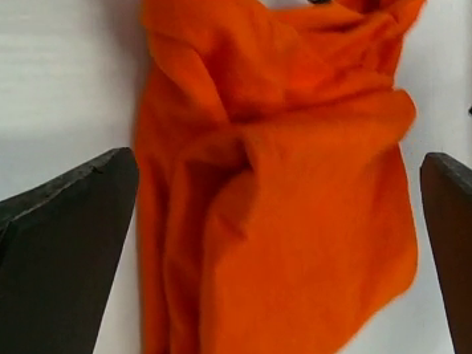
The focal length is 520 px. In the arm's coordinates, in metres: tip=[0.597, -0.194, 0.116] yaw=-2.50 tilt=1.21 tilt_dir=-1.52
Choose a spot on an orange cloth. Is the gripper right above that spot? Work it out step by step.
Orange cloth: pixel (276, 224)
Going straight down, the gripper lands at: (94, 148)
Offset right in the image ≈ 0.070 m
Offset up in the image ≈ -0.038 m
Image right, in the arm's axes = (cos(yaw), sin(yaw)) = (cos(-2.50), sin(-2.50)) = (-0.801, -0.598)
Image up, in the arm's axes = (-sin(yaw), cos(yaw)) = (0.598, -0.801)
Move = offset right * image right + offset up * image up = 0.070 * (-0.801, -0.598) + (-0.038) * (0.598, -0.801) = (-0.079, -0.011) m
Goal = tip + move = (0.597, -0.194) + (-0.079, -0.011) = (0.518, -0.205) m
Length of the move = sqrt((-0.079)^2 + (-0.011)^2) = 0.080 m
Lined up (within 0.02 m)? 0.080 >= 0.02, so no
